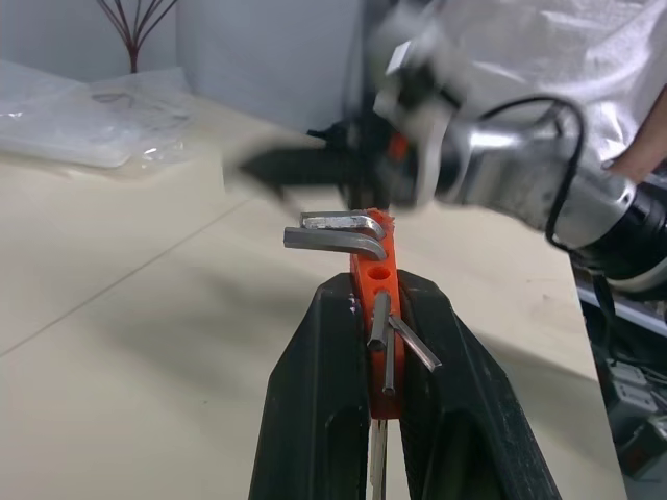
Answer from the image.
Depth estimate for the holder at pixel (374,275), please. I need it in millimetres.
86 millimetres
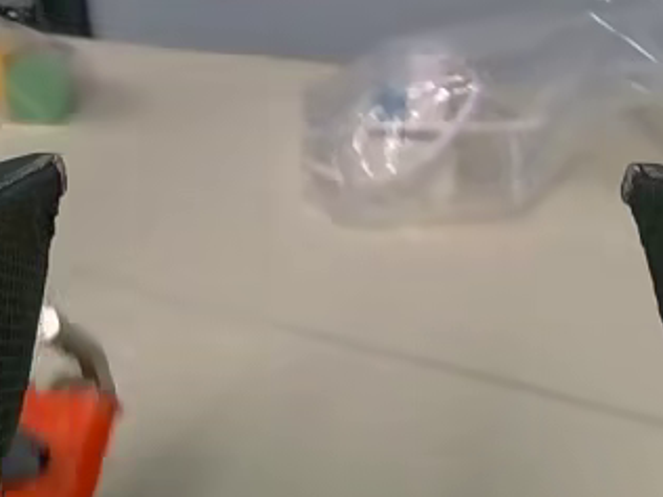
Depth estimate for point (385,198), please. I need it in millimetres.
448 millimetres
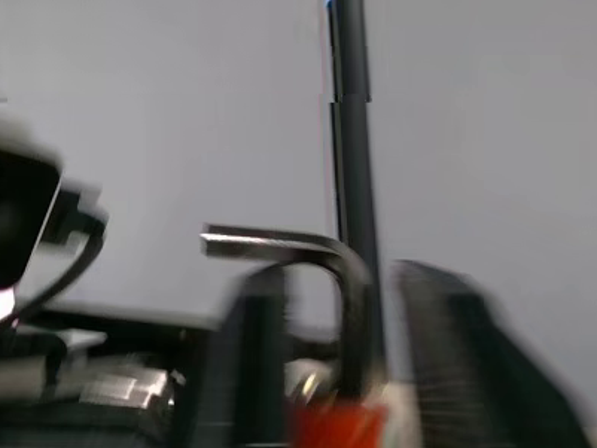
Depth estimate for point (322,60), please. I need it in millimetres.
889 millimetres
